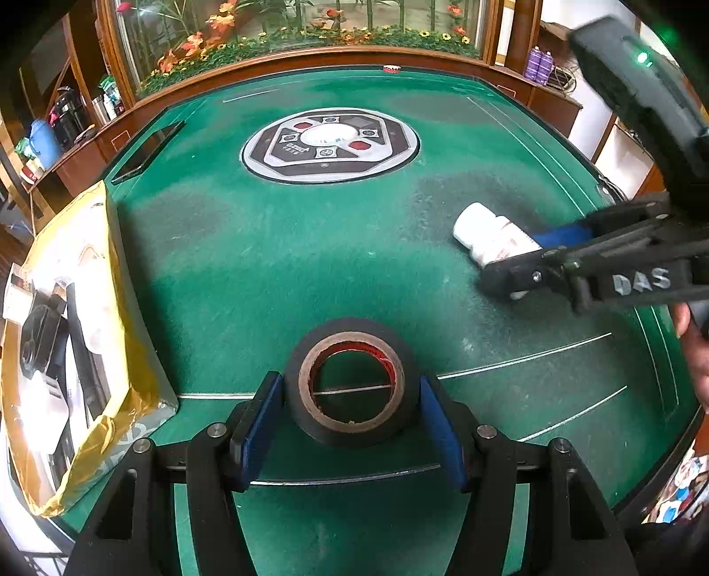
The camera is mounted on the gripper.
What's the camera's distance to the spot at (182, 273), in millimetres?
169
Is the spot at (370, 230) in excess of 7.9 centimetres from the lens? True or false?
True.
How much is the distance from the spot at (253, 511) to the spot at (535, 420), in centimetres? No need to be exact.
16
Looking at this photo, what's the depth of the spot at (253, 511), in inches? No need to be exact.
4
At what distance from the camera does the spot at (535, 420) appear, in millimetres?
117
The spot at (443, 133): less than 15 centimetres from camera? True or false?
False.
